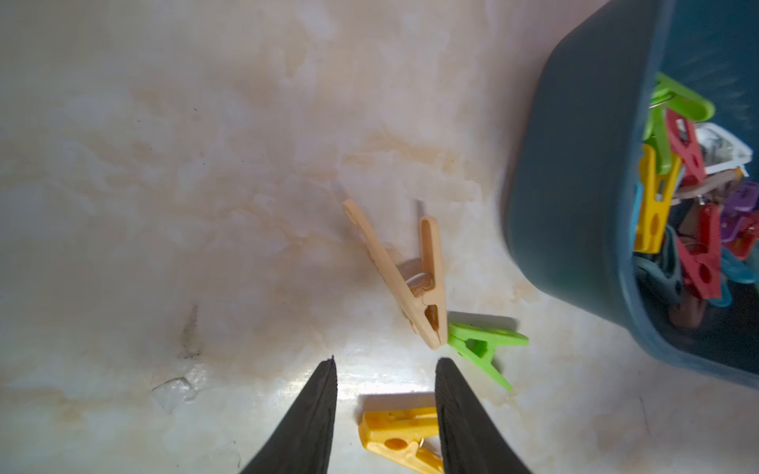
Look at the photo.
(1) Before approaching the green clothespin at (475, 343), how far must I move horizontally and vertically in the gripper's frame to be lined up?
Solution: Right: 4.9 cm and down: 2.3 cm.
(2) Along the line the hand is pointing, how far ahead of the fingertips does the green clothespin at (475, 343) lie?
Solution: Approx. 3.5 cm.
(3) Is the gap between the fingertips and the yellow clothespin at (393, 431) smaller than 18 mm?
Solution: No.
